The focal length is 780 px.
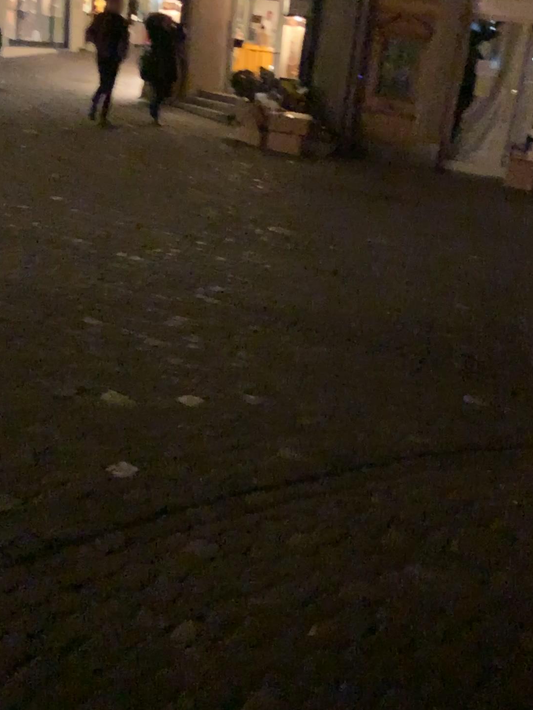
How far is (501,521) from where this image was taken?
105 inches

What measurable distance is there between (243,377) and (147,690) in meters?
1.88

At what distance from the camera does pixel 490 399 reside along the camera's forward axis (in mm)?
3721

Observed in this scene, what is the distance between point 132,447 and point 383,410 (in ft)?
3.87

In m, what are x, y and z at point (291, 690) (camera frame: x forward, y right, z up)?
(1.84, 0.06, -0.78)

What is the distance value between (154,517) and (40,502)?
357 millimetres

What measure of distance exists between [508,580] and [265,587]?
738 millimetres

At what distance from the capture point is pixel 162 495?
2554 mm

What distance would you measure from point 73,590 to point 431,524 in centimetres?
118

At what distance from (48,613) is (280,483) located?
38.6 inches

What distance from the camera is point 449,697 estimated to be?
1871 mm

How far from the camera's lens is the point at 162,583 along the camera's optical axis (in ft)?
7.03

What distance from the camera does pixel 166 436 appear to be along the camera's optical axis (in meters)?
2.92

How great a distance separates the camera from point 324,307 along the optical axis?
4.70 metres

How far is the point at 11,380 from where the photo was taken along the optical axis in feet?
10.3

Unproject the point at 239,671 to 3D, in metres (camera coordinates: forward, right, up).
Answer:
(1.86, -0.06, -0.75)

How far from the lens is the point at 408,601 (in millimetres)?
2184

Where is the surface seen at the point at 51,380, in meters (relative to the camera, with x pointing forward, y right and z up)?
(3.20, -0.88, -0.11)
